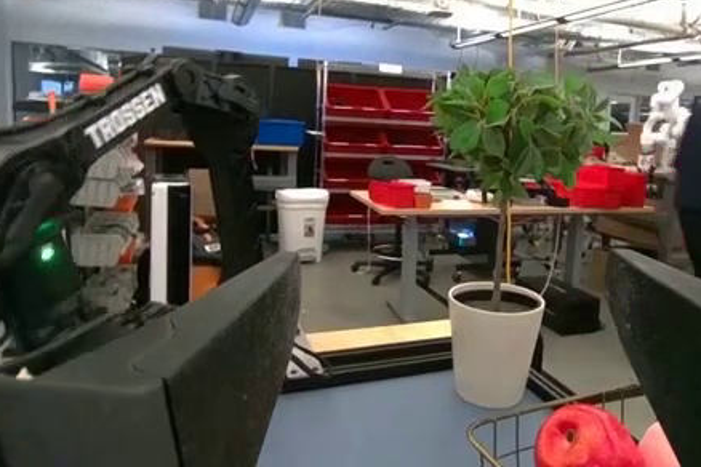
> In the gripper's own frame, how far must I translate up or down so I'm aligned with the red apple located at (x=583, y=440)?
26.7 centimetres down
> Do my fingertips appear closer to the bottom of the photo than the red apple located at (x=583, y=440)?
nope
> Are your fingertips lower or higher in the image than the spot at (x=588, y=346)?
higher
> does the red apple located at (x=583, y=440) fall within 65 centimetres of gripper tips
yep
